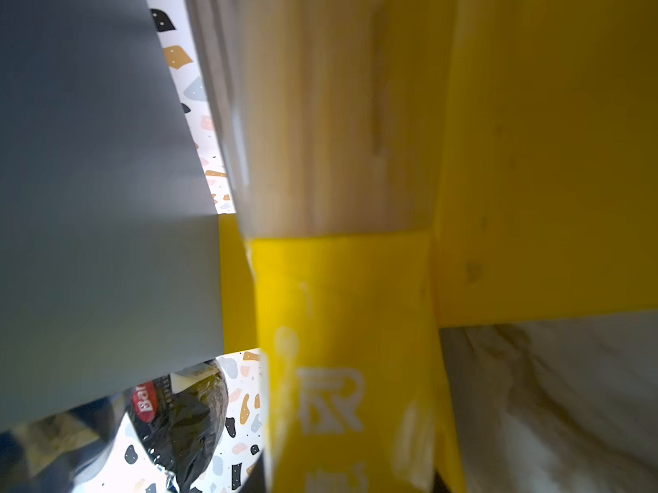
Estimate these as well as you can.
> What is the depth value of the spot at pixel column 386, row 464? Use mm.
60 mm
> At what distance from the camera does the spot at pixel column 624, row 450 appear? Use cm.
5 cm
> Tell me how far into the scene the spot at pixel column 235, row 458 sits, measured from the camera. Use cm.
71 cm
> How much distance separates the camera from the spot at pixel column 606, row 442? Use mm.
58 mm
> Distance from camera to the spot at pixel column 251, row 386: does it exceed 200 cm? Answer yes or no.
no
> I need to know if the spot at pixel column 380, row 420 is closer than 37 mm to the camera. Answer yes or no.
no
